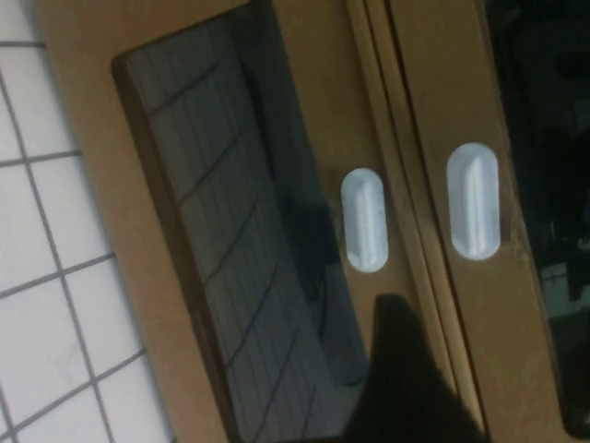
| measured depth of the spot at (480, 270) | 20 centimeters |
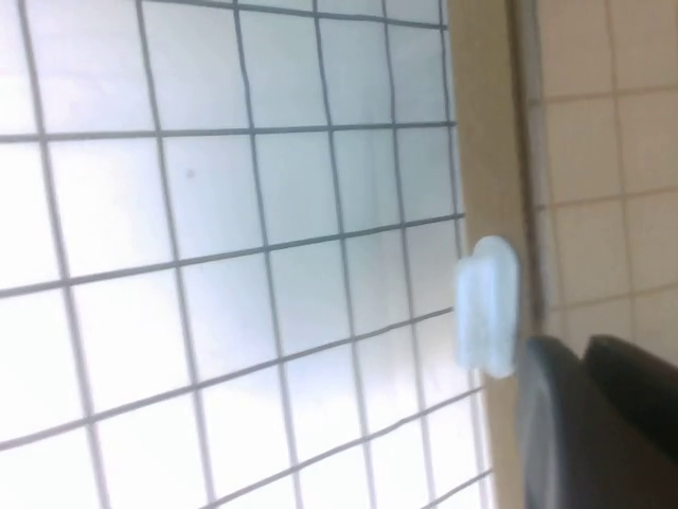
| measured depth of the spot at (200, 414) | 26 centimeters |
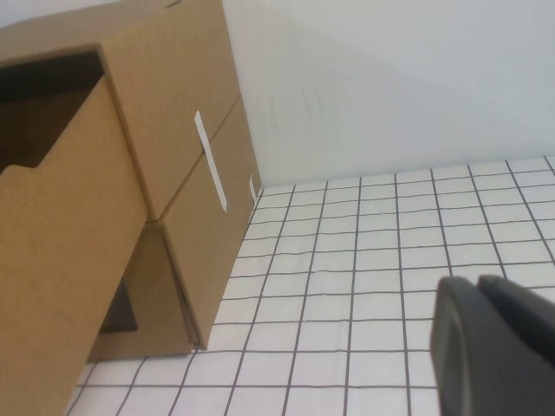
| measured depth of the spot at (382, 171) | 76 centimeters |
